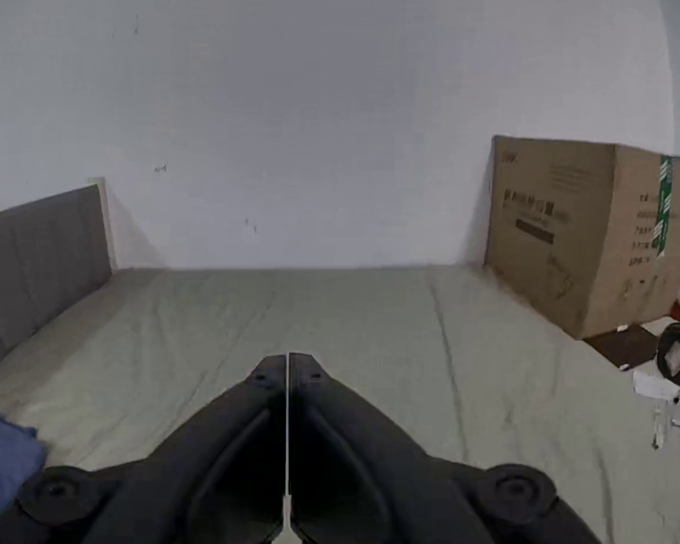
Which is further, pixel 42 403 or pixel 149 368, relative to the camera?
pixel 149 368

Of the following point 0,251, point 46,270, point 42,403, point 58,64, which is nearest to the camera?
point 42,403

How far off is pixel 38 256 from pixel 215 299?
556 mm

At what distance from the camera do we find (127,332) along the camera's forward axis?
73.6 centimetres

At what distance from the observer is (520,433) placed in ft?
1.632

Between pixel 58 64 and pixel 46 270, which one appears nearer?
pixel 46 270

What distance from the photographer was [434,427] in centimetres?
53.3

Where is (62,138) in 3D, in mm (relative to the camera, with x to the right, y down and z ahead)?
(-1107, -508, 928)

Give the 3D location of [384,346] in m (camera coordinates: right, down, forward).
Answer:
(0.106, 0.174, 0.766)

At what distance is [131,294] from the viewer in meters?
0.933

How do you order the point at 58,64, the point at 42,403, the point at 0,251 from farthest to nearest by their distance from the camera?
the point at 58,64 > the point at 0,251 > the point at 42,403

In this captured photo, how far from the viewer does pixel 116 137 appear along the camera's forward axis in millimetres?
967

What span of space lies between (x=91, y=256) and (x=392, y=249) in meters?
1.107

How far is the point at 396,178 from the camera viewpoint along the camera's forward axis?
114.2 centimetres

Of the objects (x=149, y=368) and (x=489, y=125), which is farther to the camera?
(x=489, y=125)

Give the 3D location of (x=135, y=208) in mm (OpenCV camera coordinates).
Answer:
(-775, -226, 1078)

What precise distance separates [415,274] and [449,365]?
519 mm

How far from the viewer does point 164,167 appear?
3.400 feet

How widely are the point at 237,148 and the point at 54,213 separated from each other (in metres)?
0.654

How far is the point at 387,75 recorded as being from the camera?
1.001 meters

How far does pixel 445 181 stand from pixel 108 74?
4.402ft

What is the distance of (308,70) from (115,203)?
893 millimetres

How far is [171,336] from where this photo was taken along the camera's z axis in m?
0.748
